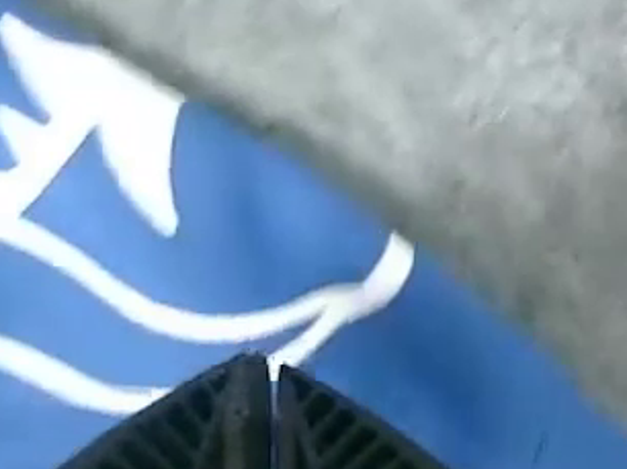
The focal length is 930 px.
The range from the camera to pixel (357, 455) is 11 cm.
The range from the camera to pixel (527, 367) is 15 cm.
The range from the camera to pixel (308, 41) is 14 cm.
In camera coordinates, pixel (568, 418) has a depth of 15 cm.
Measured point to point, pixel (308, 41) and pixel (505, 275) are 5 cm apart.
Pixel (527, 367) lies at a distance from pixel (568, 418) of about 1 cm.
